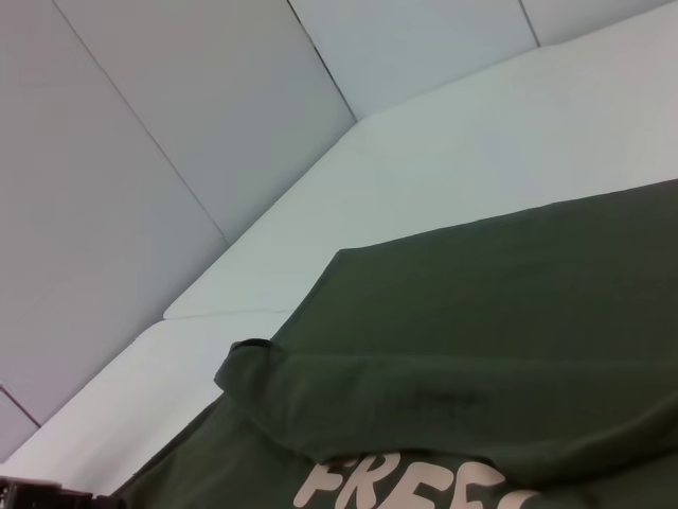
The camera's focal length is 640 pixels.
Now find how far the spot at (305, 206) is from the shirt at (509, 319). Measure in cm. -> 59.2 cm
How long would a straight line from the spot at (119, 24) to the spot at (353, 23) be? Measure in cm. -> 40.5 cm
The spot at (119, 24) and the spot at (353, 346): which is further from the camera? -> The spot at (119, 24)
What's the camera's distance to the spot at (555, 147)? Measure in cm. -> 66.5 cm
what is distance of the shirt at (509, 319) to the camera
Measure in cm. -> 45.7 cm
I'd like the distance from the camera to the spot at (305, 206). Measure in cm. -> 100.8 cm
how far the spot at (214, 332) from the spot at (353, 346)
Measure in cm. -> 27.4 cm
